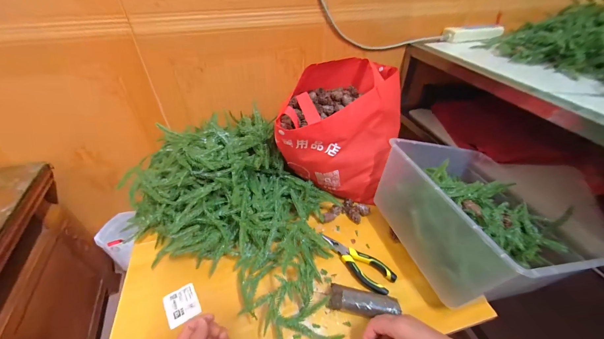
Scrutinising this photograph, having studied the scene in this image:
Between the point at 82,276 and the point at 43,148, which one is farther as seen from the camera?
the point at 82,276

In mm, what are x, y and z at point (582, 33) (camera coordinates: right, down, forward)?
(717, -349, 655)

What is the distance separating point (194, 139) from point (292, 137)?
198 mm

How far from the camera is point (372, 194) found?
0.58m

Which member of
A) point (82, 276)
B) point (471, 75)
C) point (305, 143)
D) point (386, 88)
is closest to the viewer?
point (305, 143)

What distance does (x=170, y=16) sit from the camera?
56.9 cm

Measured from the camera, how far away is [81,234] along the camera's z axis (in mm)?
805

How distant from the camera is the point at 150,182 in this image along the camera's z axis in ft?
1.66

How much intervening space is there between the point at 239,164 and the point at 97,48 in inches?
16.98

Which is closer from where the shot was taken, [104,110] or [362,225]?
[362,225]

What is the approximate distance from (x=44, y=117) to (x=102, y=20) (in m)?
0.27

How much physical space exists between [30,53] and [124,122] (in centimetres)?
21.0

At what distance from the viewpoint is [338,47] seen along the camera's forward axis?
718 mm

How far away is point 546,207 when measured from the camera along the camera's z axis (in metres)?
0.57

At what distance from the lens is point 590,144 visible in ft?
1.41

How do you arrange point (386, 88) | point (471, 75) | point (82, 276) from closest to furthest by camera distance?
point (386, 88) < point (471, 75) < point (82, 276)

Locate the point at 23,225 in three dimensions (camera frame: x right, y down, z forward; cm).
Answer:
(-63.3, 12.8, 58.3)

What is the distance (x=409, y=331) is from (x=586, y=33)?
0.85m

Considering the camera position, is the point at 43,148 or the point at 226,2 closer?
the point at 226,2

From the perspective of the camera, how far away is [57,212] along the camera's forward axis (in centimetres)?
73.5

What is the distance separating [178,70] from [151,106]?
12.7 cm

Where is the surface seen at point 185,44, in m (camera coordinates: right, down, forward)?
(-0.276, -0.296, 0.608)

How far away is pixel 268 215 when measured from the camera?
50.6 centimetres
